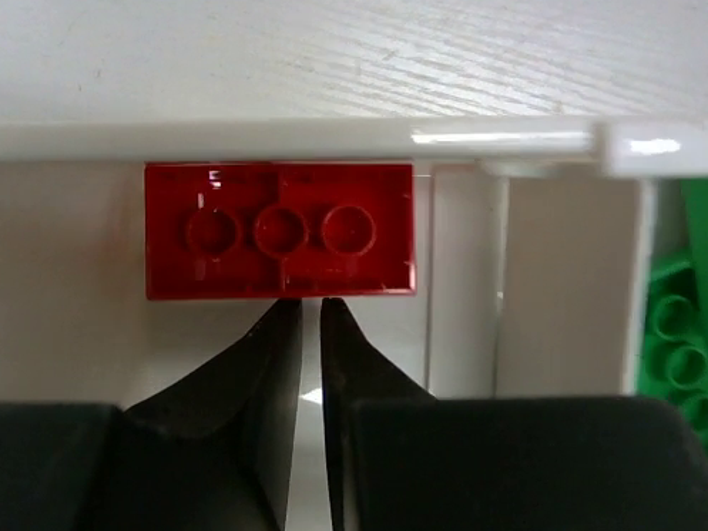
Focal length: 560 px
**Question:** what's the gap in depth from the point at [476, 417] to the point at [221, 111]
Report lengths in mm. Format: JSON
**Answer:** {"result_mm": 114}

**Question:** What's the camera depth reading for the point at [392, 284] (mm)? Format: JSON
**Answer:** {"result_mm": 130}

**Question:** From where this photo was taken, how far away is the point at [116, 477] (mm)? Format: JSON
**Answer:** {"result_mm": 37}

